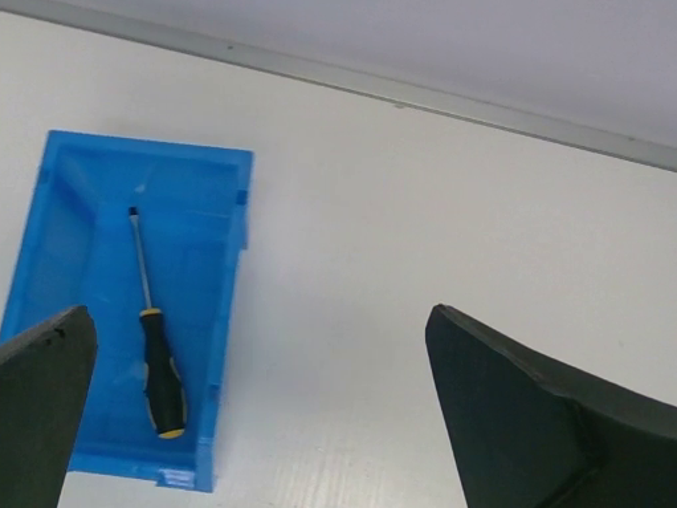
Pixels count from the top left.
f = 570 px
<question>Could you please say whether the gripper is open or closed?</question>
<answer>It is open</answer>
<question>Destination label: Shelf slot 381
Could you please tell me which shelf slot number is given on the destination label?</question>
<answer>Slot 381</answer>
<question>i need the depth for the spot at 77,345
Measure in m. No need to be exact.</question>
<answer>0.13</answer>
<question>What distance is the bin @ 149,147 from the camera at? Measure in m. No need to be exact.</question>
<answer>0.40</answer>
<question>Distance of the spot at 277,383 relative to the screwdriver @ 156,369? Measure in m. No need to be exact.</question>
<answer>0.10</answer>
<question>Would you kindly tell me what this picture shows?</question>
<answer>A screwdriver with a dark handle lies in a blue plastic bin on a white surface, with two dark gripper fingers at the edges of the view.</answer>
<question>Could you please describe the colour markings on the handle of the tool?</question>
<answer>Black with yellow accents</answer>
